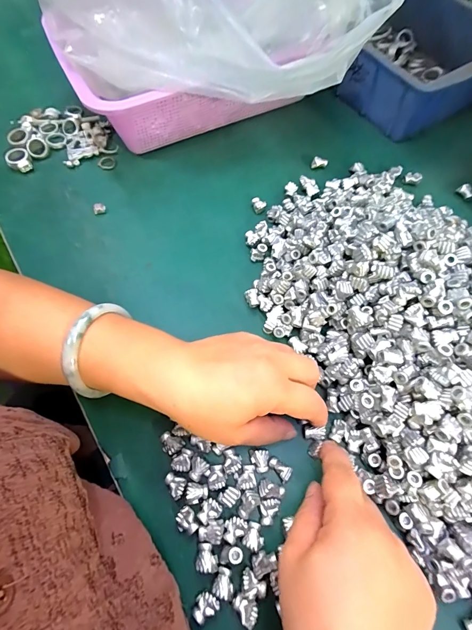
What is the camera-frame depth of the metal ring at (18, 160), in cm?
39.0
